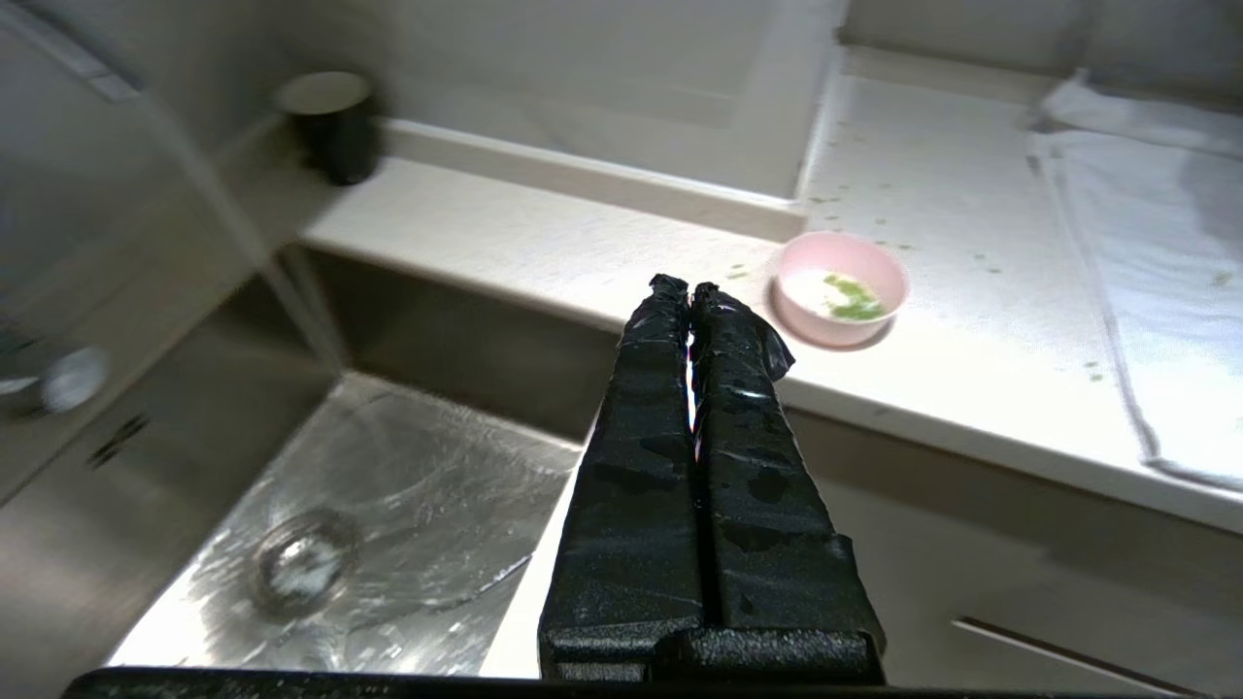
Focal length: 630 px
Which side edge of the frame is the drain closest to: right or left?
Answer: Left.
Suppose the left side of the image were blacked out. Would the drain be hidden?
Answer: Yes.
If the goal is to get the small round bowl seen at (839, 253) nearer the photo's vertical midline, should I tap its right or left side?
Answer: Right.
